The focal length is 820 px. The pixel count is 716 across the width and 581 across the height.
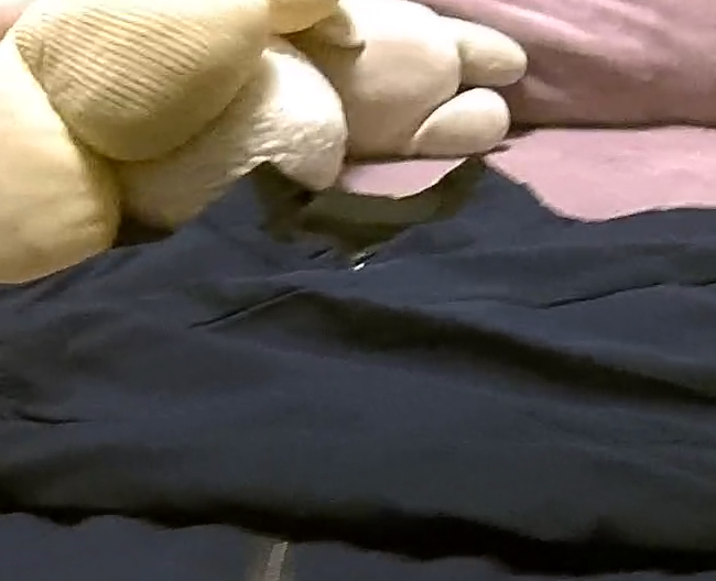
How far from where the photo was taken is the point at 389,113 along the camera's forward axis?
0.67m

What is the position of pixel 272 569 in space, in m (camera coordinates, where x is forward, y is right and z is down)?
(0.246, -0.026, 0.087)

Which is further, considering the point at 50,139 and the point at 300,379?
the point at 50,139

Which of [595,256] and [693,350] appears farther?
[595,256]

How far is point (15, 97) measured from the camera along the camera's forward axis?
0.54m

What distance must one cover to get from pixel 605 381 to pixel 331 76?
0.43m

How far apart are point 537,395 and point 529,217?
18.8cm

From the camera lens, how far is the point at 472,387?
11.46 inches

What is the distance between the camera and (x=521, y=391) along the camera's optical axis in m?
0.29

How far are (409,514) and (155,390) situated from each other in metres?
0.12

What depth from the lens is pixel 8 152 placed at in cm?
52.6

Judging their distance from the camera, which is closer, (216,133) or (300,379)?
(300,379)

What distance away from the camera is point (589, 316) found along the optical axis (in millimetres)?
326

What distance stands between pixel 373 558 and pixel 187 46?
1.217ft

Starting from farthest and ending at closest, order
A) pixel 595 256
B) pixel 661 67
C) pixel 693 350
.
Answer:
pixel 661 67 > pixel 595 256 > pixel 693 350

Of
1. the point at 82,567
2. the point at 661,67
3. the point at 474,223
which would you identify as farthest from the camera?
the point at 661,67

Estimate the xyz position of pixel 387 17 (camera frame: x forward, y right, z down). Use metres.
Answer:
(0.686, 0.029, -0.238)

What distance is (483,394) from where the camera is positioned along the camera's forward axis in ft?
0.94

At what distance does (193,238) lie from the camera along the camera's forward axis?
452 mm

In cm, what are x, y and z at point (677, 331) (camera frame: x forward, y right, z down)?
(29.8, 12.2, 1.1)

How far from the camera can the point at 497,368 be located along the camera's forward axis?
0.30 m

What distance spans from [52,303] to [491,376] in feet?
0.71

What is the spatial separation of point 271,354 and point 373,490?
8.1 cm
